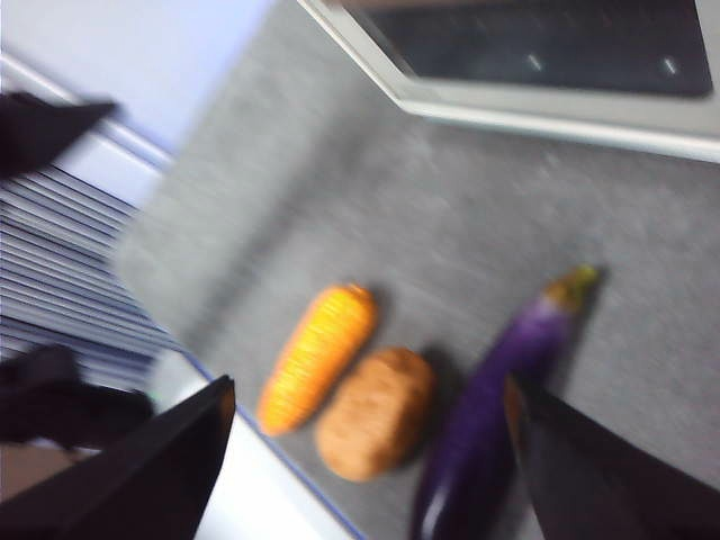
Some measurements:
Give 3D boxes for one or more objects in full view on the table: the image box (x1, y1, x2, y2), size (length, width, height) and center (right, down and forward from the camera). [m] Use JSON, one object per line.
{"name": "brown potato", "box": [315, 348, 435, 482], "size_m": [0.089, 0.048, 0.053], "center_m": [0.018, 0.098, 0.341]}

